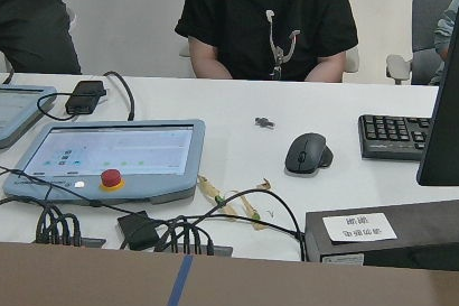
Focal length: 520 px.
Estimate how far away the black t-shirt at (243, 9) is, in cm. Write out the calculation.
Physical size ≈ 49.5 cm
Endpoints: (184, 9), (350, 9)
Size in pixels = 350 - 184 = 166 px
Distance from the camera = focal length × physical size / size in pixels = 520 × 49.5 / 166 = 155.1 cm
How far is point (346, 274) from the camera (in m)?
0.519
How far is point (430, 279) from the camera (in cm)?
51.2
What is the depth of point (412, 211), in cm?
66.5
